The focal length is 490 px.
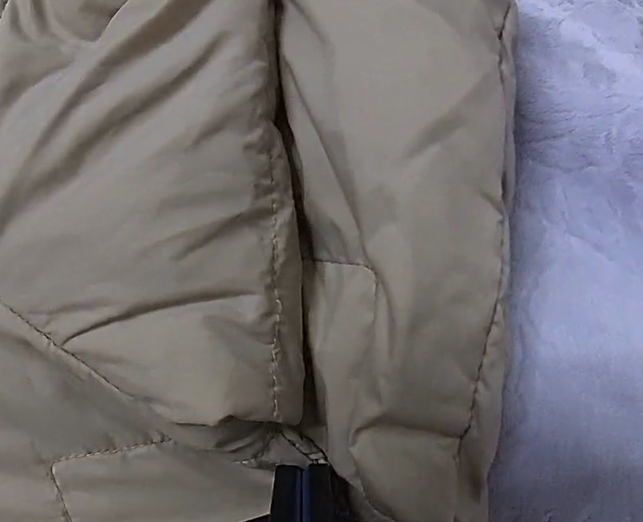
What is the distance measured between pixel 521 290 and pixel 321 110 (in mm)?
70

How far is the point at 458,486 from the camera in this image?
100 millimetres

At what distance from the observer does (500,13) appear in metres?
0.116

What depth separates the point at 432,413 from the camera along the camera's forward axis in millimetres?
98

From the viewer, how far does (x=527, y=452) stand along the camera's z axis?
123mm

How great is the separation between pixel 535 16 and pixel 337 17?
3.38 inches

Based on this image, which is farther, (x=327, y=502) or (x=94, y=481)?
(x=94, y=481)

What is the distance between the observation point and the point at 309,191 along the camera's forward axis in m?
0.116

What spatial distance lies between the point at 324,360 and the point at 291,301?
1.5 cm

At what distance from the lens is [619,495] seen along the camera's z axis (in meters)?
0.109

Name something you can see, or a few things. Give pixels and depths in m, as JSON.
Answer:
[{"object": "folded beige puffer jacket", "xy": [152, 197], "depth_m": 0.111}]

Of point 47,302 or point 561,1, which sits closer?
point 47,302

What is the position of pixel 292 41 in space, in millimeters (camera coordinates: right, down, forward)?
(-7, -59, 121)

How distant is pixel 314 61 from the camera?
118 millimetres

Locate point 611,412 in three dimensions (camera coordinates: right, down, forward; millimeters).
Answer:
(83, 39, 116)

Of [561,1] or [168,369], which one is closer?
[168,369]

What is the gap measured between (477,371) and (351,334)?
29 millimetres

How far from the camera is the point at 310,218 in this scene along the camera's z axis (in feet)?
0.381
